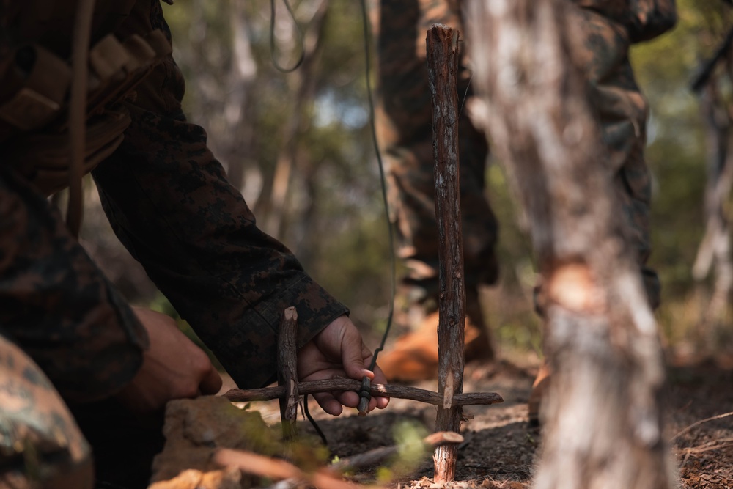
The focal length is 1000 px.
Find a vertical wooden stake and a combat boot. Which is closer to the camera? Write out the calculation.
Vertical wooden stake: at (289, 372), depth ~ 111.1 cm
Combat boot: at (425, 347), depth ~ 171.0 cm
Comparison: 111.1 < 171.0
Closer: vertical wooden stake
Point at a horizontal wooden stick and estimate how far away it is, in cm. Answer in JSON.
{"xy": [355, 387], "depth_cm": 112.5}
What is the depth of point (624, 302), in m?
0.840
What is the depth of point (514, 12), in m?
0.840
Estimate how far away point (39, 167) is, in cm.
99.7
